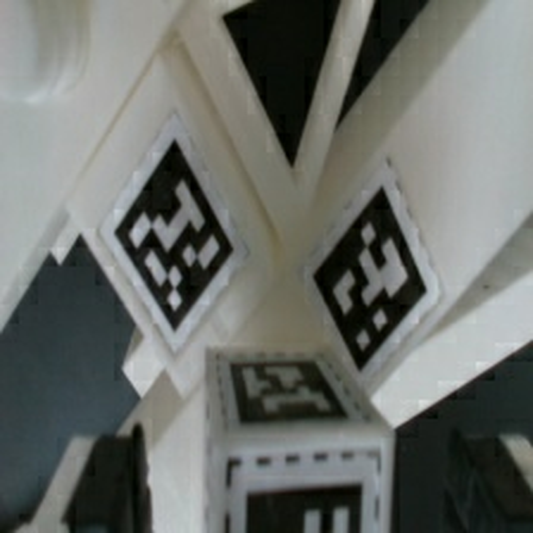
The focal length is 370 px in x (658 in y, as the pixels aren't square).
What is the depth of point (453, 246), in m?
0.089
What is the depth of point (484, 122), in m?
0.083
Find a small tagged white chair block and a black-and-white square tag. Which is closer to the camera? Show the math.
Small tagged white chair block: at (293, 446), depth ≈ 6.0 cm
Black-and-white square tag: at (174, 241), depth ≈ 8.8 cm
Compare the depths: 6.0 < 8.8
Closer to the camera: small tagged white chair block
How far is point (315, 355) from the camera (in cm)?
9.1
